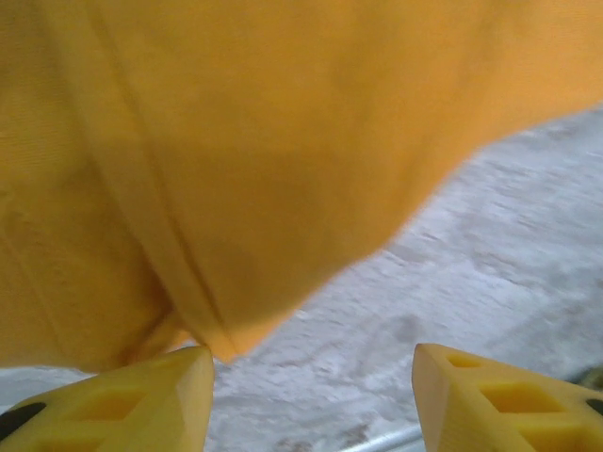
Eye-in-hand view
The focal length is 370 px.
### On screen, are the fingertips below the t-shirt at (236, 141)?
yes

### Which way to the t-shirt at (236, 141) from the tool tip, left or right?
left

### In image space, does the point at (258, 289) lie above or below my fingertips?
above

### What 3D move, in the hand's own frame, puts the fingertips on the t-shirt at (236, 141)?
left 0.6 inches, up 2.1 inches, forward 0.3 inches

